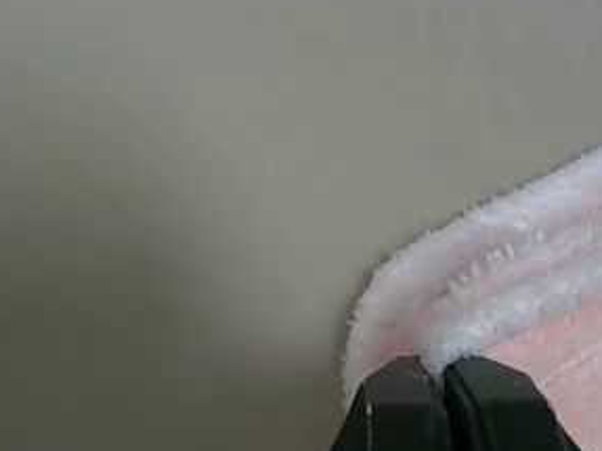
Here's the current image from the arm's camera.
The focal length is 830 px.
quick q: the spot at (179, 282) under 6 centimeters from the cam? Return a boolean. Answer: false
quick q: the spot at (387, 376) under 20 centimeters from the cam? Return a boolean. Answer: true
quick q: the spot at (414, 414) under 20 centimeters from the cam? Return a boolean. Answer: true
quick q: the spot at (588, 194) under 13 centimeters from the cam? Return a boolean. Answer: false
quick q: the spot at (410, 13) under 33 centimeters from the cam? Return a boolean. Answer: true
quick q: the spot at (351, 196) under 30 centimeters from the cam? Return a boolean. Answer: true
